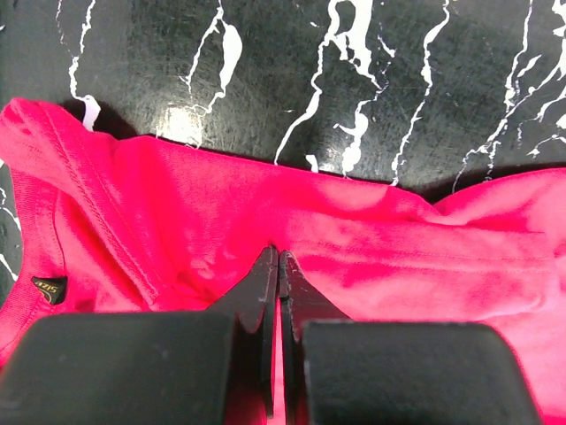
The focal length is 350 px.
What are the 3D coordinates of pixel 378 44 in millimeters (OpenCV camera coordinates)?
(43, -79, 157)

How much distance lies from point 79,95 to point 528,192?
0.22 meters

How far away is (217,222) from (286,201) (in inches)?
1.43

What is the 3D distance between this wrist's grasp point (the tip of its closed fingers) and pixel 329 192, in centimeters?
4.4

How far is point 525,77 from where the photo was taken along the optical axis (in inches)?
6.48

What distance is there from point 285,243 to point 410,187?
0.07m

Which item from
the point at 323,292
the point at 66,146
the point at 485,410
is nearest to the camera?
the point at 485,410

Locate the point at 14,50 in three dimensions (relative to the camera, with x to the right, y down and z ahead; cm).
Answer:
(-12.0, -7.3, 15.2)

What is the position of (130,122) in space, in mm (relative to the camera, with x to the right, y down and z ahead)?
(-74, -44, 164)

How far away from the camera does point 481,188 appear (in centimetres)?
17.1

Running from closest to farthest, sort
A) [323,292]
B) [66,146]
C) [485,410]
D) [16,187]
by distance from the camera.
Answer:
[485,410], [323,292], [66,146], [16,187]

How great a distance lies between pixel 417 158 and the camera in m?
0.17

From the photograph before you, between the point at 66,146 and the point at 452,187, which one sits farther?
the point at 452,187

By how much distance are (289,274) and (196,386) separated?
7.7 centimetres

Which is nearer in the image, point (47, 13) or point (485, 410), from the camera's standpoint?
point (485, 410)

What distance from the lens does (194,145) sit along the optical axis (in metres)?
0.17

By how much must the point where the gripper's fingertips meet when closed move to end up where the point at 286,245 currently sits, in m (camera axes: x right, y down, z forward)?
(0.003, -0.005, 0.016)

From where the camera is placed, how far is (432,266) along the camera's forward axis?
171 millimetres

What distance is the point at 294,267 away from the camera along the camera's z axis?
125mm

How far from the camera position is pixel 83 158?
0.15 meters

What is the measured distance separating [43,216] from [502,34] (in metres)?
0.23

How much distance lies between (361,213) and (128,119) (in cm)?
12.2

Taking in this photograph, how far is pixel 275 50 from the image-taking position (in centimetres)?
15.6

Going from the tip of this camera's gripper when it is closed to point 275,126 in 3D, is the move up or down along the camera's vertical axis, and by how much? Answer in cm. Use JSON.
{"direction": "up", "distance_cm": 6.3}

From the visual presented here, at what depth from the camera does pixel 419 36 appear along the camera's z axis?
0.514ft

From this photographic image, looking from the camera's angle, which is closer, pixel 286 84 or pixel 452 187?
pixel 286 84

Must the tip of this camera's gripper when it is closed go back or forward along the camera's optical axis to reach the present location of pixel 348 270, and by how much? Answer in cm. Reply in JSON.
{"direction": "forward", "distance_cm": 1.9}
